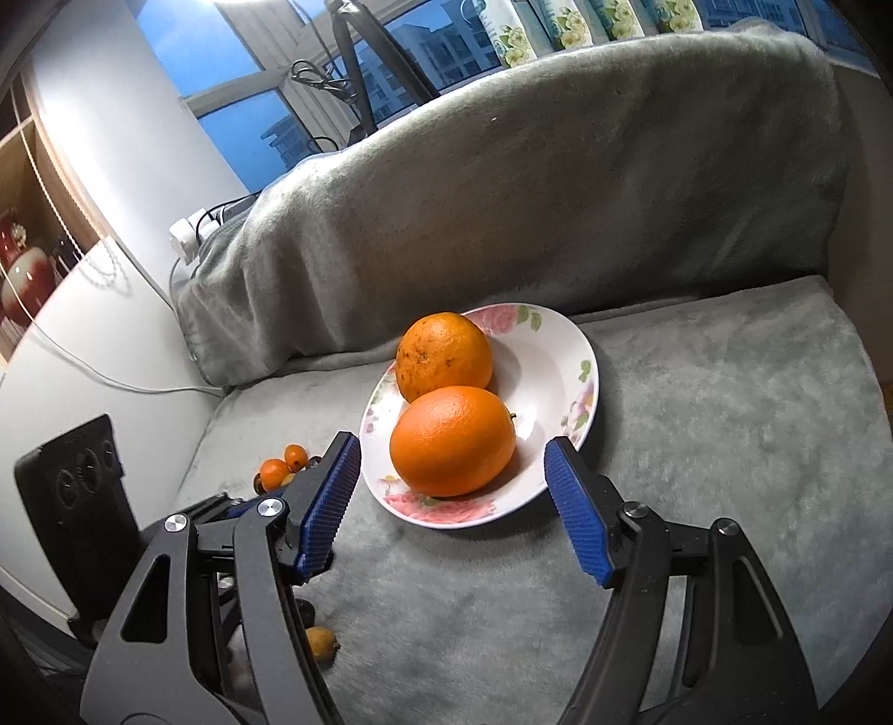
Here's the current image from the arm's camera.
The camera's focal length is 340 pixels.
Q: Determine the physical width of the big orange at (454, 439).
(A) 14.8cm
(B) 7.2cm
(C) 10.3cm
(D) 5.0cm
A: B
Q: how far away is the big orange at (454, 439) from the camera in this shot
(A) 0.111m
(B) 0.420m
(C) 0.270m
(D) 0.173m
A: D
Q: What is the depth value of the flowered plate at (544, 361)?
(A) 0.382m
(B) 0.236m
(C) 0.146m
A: B
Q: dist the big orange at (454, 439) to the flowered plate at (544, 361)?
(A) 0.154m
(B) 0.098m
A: B
